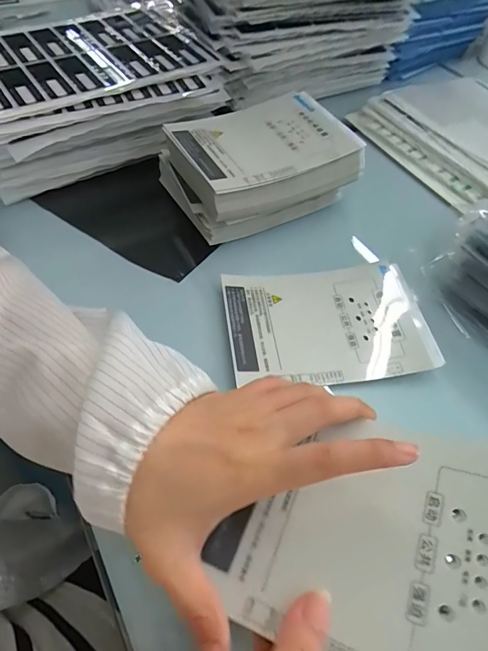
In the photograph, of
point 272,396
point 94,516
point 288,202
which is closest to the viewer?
point 94,516

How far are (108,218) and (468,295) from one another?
17.51 inches

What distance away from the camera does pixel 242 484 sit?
0.21m

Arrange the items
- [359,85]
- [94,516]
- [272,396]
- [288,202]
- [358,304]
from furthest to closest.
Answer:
[359,85]
[288,202]
[358,304]
[272,396]
[94,516]

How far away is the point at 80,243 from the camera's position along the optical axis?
0.45 m

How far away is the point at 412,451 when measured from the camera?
20.9 centimetres

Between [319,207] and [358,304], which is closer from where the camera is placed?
[358,304]

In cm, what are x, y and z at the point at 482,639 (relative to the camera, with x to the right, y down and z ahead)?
(10.6, 13.9, 18.0)

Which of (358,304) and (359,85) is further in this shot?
(359,85)

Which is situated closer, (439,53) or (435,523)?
(435,523)

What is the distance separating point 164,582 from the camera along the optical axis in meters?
0.20

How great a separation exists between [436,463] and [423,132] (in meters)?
0.50

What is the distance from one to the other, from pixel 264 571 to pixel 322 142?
0.41m

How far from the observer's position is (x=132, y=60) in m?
0.48

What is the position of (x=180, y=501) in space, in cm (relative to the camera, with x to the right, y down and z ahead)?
(-3.3, 9.0, 20.7)

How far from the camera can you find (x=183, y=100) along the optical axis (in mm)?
469

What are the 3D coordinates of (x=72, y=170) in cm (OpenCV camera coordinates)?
(-20.7, -18.7, 49.0)

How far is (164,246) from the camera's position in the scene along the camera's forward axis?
1.978 feet

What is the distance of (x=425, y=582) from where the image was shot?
201 mm

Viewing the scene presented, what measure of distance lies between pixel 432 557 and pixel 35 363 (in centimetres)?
24.4

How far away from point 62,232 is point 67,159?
9.2cm

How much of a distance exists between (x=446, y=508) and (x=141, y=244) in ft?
1.65

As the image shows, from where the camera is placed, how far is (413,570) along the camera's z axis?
206 millimetres
